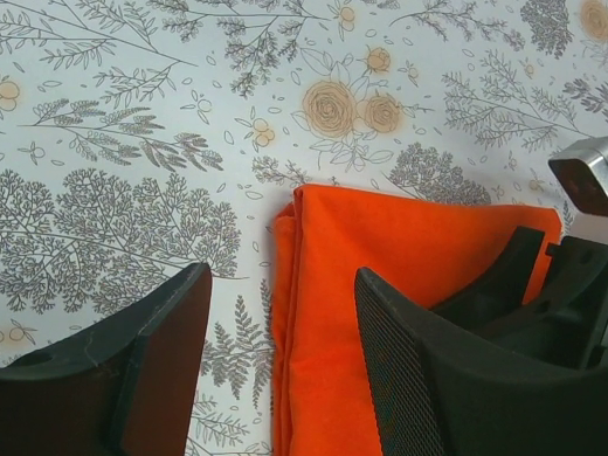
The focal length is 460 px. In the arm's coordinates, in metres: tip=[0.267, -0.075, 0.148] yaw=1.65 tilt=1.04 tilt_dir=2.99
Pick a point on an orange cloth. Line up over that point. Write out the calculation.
Orange cloth: pixel (426, 247)
Where the gripper would land: (199, 276)
Error right in the image ≈ 0.140 m
Error up in the image ≈ 0.020 m
Image right, in the arm's axes = (cos(yaw), sin(yaw)) = (cos(1.65), sin(1.65)) = (-0.079, 0.997)
Image up, in the arm's axes = (-sin(yaw), cos(yaw)) = (-0.997, -0.079)
Move = error right · image right + error up · image up = 0.140 · (-0.079, 0.997) + 0.020 · (-0.997, -0.079) = (-0.031, 0.138) m
Goal = tip + move = (0.267, -0.075) + (-0.031, 0.138) = (0.236, 0.063) m
Distance to move = √((-0.031)² + 0.138²) = 0.141 m
Lined up to begin with (within 0.02 m)? 0.141 ≥ 0.02, so no
